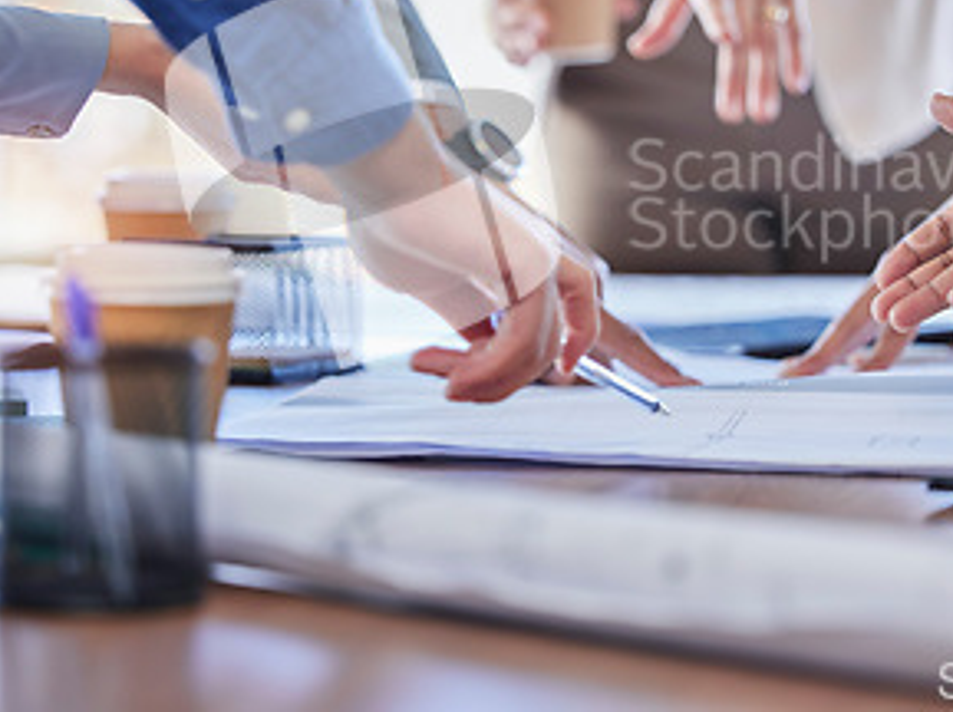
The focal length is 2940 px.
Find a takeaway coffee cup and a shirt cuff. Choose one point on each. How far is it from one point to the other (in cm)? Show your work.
Takeaway coffee cup: pixel (153, 311), depth ~ 144.2 cm
Shirt cuff: pixel (301, 77), depth ~ 173.7 cm
Difference in the image plane ~ 13.2 cm
Depth difference = 173.7 - 144.2 = 29.5 cm
Total distance = sqrt(difference in the image plane**2 + depth difference**2) = sqrt(13.2**2 + 29.5**2) = 32.3 cm
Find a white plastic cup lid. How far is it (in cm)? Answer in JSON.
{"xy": [150, 271], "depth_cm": 144.2}
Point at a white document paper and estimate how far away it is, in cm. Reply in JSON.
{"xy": [618, 558], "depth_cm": 109.3}
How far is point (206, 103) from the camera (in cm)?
176.8
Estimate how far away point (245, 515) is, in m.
1.185
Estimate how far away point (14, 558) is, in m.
1.190
